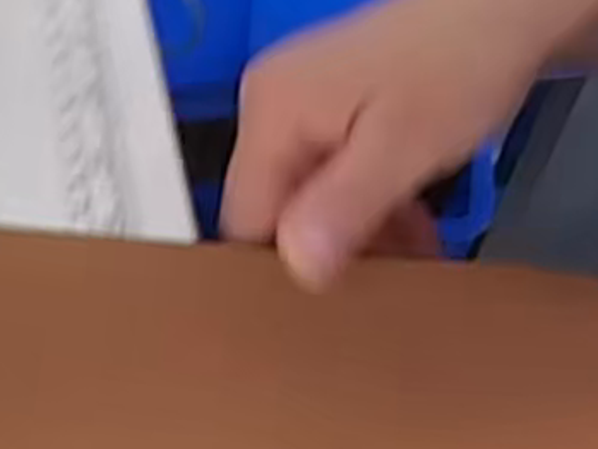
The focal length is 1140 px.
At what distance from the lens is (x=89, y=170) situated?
1.145 ft

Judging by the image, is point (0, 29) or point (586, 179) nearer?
point (0, 29)

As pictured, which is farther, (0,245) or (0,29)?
(0,29)

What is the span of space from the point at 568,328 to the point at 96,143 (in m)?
0.152

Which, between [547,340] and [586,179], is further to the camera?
[586,179]

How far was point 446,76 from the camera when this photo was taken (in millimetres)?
322

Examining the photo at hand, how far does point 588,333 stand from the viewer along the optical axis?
335 millimetres

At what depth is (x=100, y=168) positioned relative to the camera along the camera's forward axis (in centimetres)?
34.9

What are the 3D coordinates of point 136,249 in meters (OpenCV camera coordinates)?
(-0.049, 0.007, 0.337)

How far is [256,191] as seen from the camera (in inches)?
13.40

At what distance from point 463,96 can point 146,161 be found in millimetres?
100

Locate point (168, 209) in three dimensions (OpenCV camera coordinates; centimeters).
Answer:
(-4.0, -0.4, 34.5)

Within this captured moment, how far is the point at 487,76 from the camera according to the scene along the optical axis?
1.057 ft

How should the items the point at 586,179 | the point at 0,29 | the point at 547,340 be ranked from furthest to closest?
the point at 586,179 > the point at 0,29 > the point at 547,340

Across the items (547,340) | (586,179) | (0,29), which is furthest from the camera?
(586,179)

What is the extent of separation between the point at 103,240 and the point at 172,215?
22 millimetres

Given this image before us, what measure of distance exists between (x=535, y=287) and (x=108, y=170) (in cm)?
13.2

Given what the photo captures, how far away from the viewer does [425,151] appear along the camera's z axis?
0.313 m

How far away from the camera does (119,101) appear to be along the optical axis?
36.2cm

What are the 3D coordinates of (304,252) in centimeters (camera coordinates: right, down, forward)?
(0.1, 0.7, 29.4)

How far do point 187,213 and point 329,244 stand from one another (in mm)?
65

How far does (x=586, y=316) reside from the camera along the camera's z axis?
338 millimetres

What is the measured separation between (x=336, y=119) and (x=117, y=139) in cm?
7.3
